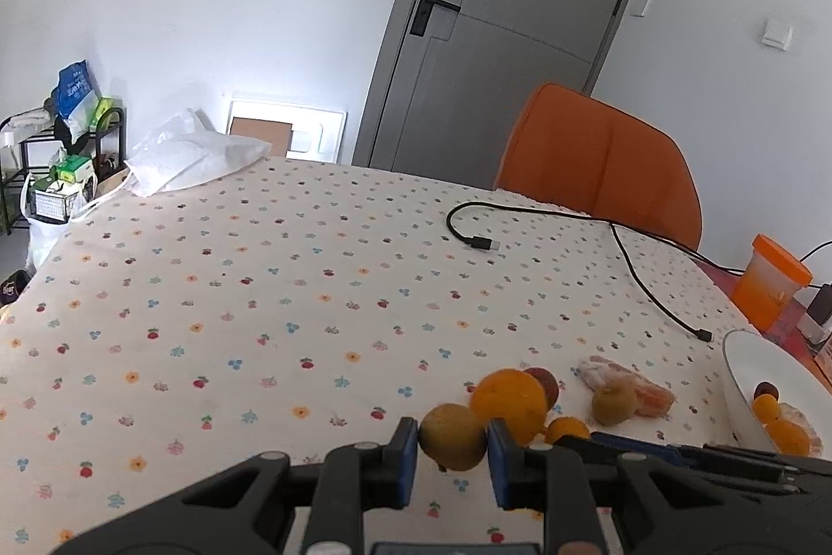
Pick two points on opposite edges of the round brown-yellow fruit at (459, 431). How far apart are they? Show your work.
Physical span ≈ 2.1 cm
Edges: (432, 459), (475, 416)
Span in pixels = √((475 - 432)² + (459 - 416)²) = 61 px
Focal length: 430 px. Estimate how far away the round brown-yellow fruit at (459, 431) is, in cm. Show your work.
Depth = focal length × physical span / span in pixels = 430 × 2.1 / 61 = 14.8 cm
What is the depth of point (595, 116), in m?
0.72
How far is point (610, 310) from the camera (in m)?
0.36
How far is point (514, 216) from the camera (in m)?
0.47
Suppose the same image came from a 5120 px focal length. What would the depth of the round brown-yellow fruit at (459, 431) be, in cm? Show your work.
Depth = focal length × physical span / span in pixels = 5120 × 2.1 / 61 = 176.3 cm
